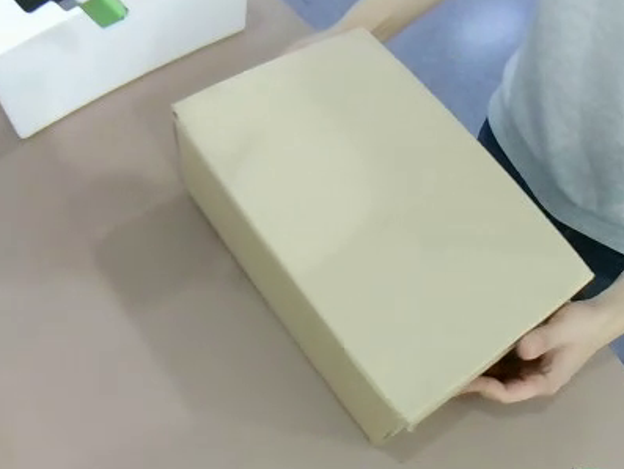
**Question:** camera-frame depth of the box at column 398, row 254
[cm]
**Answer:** 44.4 centimetres.

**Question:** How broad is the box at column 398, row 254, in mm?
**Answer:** 236 millimetres.

